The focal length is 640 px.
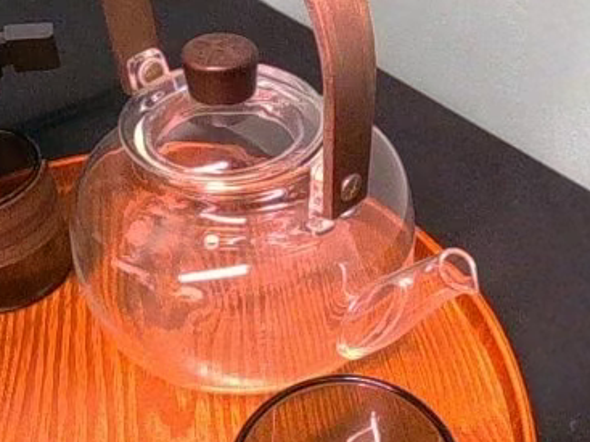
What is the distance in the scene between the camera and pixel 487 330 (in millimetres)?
266

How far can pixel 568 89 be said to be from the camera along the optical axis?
13.78 inches

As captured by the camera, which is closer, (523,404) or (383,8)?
(523,404)

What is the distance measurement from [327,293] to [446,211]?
0.487 ft

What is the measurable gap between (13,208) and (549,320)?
242mm

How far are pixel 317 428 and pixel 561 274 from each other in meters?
0.178

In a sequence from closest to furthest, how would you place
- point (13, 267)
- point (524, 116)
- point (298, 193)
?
point (298, 193) → point (13, 267) → point (524, 116)

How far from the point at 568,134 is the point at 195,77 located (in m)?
0.233

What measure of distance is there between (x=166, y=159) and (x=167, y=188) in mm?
12

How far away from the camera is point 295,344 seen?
0.759 ft

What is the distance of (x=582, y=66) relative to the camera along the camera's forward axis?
13.28 inches

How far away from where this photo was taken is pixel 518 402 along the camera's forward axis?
235 mm

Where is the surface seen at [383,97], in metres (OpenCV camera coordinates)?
(0.061, -0.085, 0.447)

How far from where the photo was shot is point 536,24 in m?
0.352

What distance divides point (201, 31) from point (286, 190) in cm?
36.1

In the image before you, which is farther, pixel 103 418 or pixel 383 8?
pixel 383 8

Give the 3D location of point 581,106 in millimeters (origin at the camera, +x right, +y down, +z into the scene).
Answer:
(157, -62, 347)

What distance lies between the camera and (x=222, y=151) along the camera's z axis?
0.231 metres

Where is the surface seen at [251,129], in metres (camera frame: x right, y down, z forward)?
(-0.015, -0.032, 0.234)

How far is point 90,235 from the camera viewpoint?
0.249 meters

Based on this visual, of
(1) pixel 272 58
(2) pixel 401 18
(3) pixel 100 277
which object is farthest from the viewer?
(1) pixel 272 58

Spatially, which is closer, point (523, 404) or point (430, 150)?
point (523, 404)

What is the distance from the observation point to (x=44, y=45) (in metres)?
0.273
